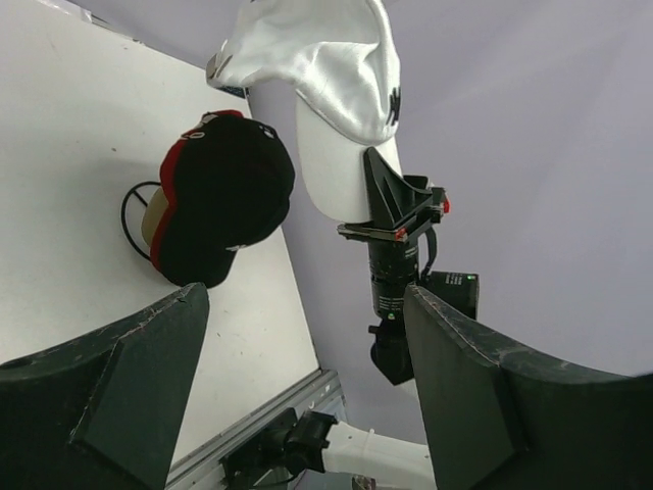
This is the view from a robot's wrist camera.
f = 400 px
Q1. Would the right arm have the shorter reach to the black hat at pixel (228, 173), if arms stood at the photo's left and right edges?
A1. No.

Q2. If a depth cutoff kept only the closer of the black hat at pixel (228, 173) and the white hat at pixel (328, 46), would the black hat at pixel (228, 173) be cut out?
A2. Yes.

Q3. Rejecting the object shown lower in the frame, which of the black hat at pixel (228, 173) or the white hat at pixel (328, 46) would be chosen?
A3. The white hat.

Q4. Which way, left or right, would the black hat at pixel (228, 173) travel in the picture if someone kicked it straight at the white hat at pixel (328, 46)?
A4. Right.

